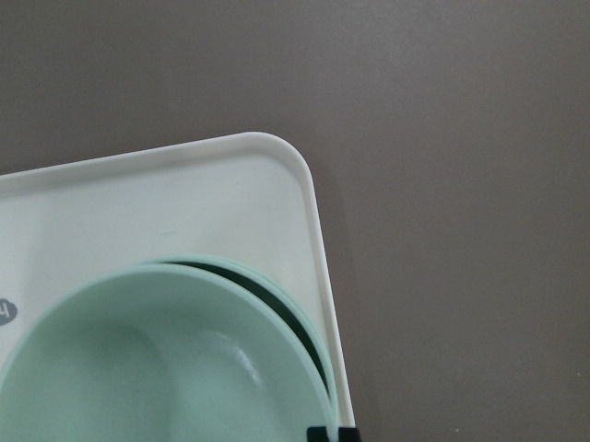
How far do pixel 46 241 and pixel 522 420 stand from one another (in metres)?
0.300

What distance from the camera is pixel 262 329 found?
20.6 cm

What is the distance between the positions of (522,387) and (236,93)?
0.797 ft

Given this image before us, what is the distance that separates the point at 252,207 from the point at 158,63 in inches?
4.23

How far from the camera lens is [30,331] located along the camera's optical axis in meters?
0.185

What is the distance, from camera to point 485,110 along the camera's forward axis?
0.843ft

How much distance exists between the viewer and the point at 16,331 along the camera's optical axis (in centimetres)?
25.4

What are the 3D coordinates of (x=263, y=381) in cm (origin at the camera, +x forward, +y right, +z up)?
(21.0, -1.6, -8.0)

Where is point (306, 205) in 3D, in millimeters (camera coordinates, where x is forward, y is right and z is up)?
(252, 6, 8)

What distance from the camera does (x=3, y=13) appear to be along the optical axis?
0.879 feet

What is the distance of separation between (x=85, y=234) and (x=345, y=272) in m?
0.158

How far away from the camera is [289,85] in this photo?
261 millimetres

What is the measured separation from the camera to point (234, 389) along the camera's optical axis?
0.210 metres

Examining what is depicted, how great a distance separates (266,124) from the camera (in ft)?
0.851

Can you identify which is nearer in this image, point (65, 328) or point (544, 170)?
point (65, 328)

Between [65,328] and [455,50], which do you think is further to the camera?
[455,50]

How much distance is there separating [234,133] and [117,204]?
3.25 inches

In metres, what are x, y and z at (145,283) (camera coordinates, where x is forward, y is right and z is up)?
(0.195, -0.069, -0.029)

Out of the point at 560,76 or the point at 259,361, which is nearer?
the point at 259,361

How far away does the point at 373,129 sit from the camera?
0.846 ft
